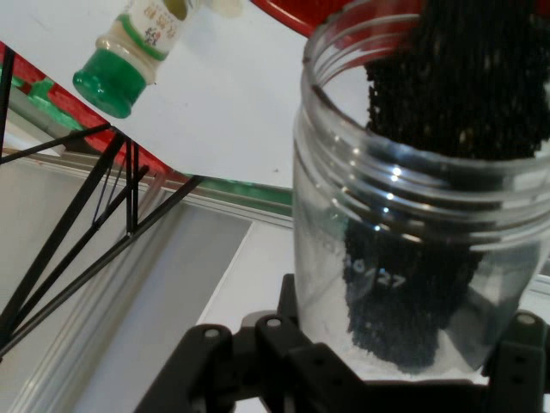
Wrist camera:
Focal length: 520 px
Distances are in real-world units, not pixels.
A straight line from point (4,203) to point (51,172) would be 30.0 centimeters long.
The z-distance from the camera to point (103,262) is 81.8 centimeters.
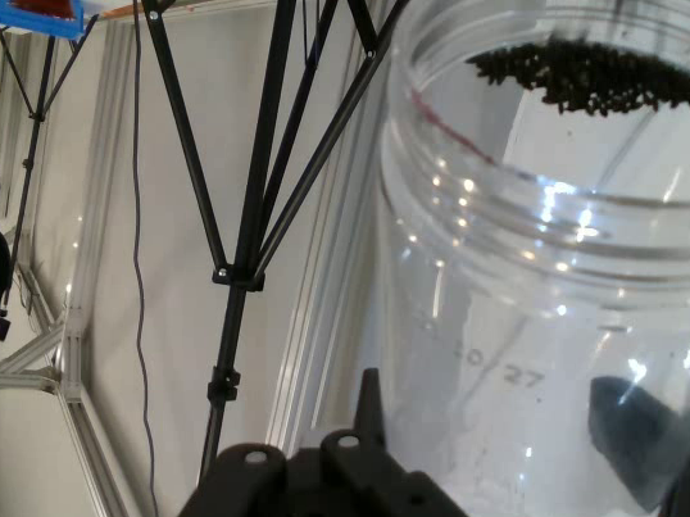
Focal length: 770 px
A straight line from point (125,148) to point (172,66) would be 182.0 centimeters long.
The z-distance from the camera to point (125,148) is 259.4 centimeters.
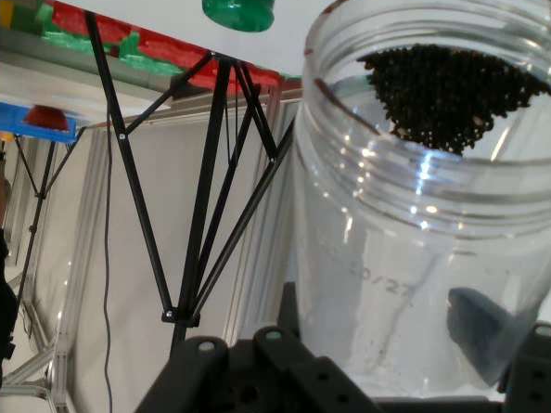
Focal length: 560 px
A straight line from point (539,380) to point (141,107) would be 120.8 centimeters long.
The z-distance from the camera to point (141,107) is 123.9 centimeters.
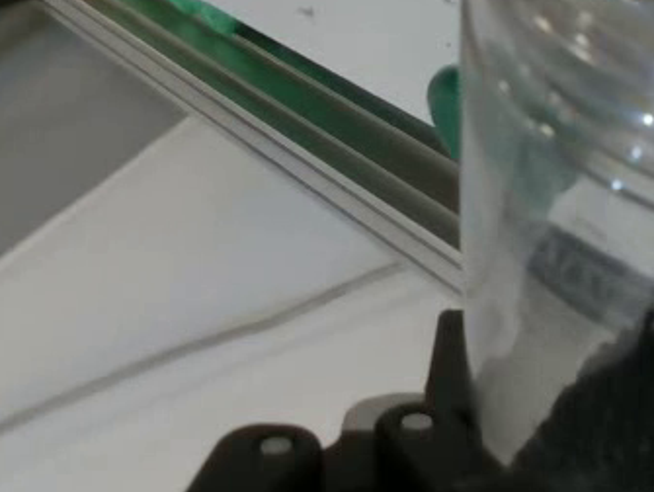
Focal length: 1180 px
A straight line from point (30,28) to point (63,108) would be 13.9 centimeters long.
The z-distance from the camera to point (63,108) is 99.2 centimeters.
